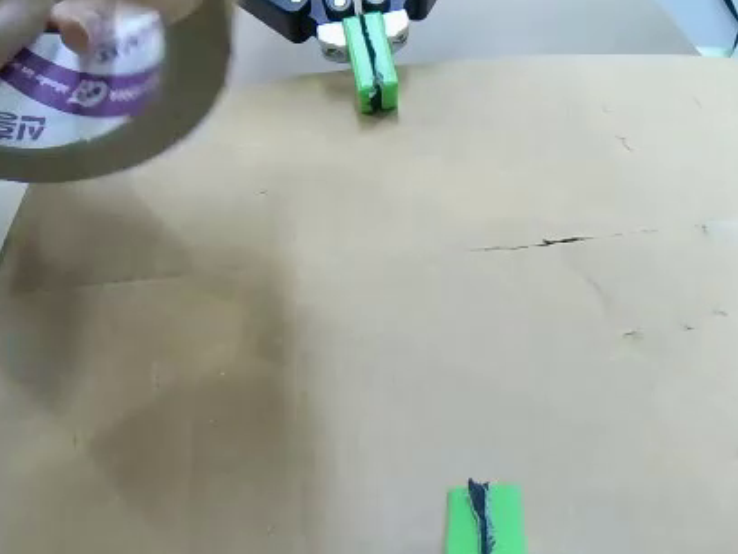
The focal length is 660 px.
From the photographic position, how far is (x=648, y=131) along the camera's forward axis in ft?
0.850

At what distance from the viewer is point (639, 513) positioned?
158mm

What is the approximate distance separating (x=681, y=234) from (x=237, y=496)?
0.175 meters

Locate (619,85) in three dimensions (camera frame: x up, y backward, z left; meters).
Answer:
(0.091, -0.282, -0.114)

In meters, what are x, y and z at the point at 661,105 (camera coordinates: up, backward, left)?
(0.080, -0.270, -0.130)

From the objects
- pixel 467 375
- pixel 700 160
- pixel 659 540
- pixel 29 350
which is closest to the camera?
pixel 659 540

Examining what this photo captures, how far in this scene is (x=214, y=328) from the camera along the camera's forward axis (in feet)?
0.699

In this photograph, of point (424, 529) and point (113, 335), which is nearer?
point (424, 529)

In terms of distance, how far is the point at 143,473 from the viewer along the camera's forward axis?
0.594 feet

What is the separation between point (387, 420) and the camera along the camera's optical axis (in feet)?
0.606

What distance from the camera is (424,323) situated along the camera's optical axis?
0.206 meters

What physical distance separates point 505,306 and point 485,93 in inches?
4.75

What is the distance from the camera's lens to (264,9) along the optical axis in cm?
27.5

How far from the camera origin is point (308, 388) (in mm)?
195

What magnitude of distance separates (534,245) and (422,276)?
41 mm

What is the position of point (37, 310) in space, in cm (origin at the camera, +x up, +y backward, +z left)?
(-1.0, -22.7, 12.6)

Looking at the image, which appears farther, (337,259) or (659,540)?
(337,259)

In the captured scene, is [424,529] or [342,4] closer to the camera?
[424,529]

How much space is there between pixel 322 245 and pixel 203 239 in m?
0.046

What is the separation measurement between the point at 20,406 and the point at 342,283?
0.119 m

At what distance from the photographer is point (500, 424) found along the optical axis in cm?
18.0

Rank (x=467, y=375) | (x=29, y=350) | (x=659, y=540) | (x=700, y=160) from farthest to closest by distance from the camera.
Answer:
(x=700, y=160) > (x=29, y=350) > (x=467, y=375) > (x=659, y=540)

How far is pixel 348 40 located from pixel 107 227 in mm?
125
